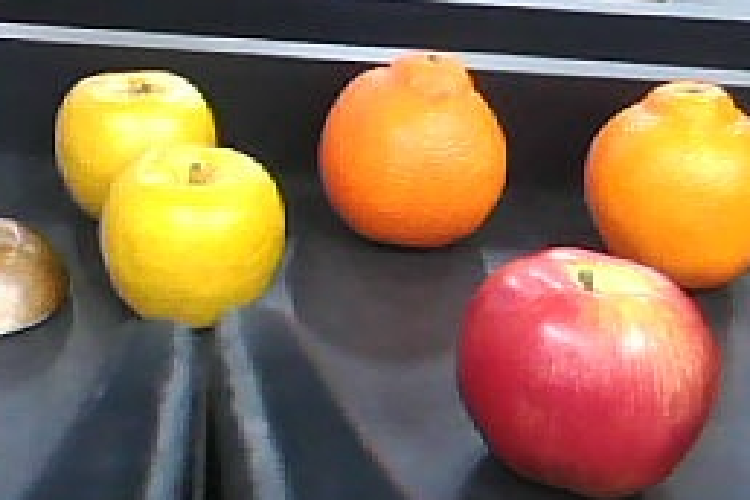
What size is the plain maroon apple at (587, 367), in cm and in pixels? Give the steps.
Real size: about 8.9 cm
Edges: (553, 483), (619, 260)
Size in the image = sqrt((619 - 553)^2 + (483 - 260)^2) = 233 px
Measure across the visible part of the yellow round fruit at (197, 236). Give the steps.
Real size: about 8.2 cm
Edges: (100, 236), (283, 236)
Size in the image = 283 - 100 = 183 px
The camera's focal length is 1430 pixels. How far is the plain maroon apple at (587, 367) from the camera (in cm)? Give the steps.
Depth = focal length * real size / size in the image = 1430 * 8.9 / 233 = 54.6 cm
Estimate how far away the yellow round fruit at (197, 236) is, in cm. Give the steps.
Depth = focal length * real size / size in the image = 1430 * 8.2 / 183 = 64.1 cm
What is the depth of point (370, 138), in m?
0.716
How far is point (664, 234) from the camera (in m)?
0.701
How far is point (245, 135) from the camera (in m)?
0.803
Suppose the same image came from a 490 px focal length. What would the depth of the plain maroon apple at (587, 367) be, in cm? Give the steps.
Depth = focal length * real size / size in the image = 490 * 8.9 / 233 = 18.7 cm
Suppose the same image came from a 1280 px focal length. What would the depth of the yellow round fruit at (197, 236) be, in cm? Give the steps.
Depth = focal length * real size / size in the image = 1280 * 8.2 / 183 = 57.4 cm
